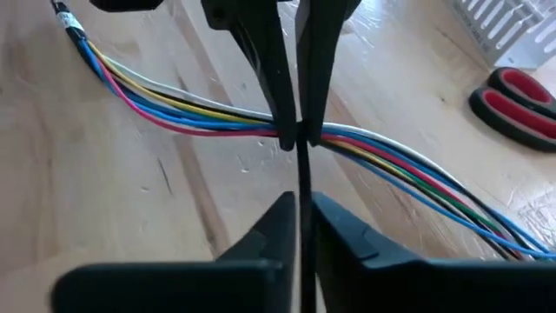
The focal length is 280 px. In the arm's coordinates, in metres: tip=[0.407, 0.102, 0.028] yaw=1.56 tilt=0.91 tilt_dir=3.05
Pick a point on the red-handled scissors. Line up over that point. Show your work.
Red-handled scissors: pixel (512, 103)
Spot straight below the gripper: (289, 236)
Gap right in the picture ~ 0.169 m
Gap up in the picture ~ 0.102 m
Picture right, in the arm's axes = (cos(yaw), sin(yaw)) = (cos(1.56), sin(1.56)) = (0.011, 1.000)
Picture up, in the arm's axes = (-sin(yaw), cos(yaw)) = (-1.000, 0.011)
Move = gap right * picture right + gap up * picture up = 0.169 * (0.011, 1.000) + 0.102 * (-1.000, 0.011) = (-0.100, 0.170) m
Goal = tip + move = (0.407, 0.102) + (-0.100, 0.170) = (0.307, 0.272) m
Distance to move = sqrt((-0.100)**2 + 0.170**2) = 0.197 m
Lined up before the move (within 0.02 m)? 0.197 >= 0.02, so no
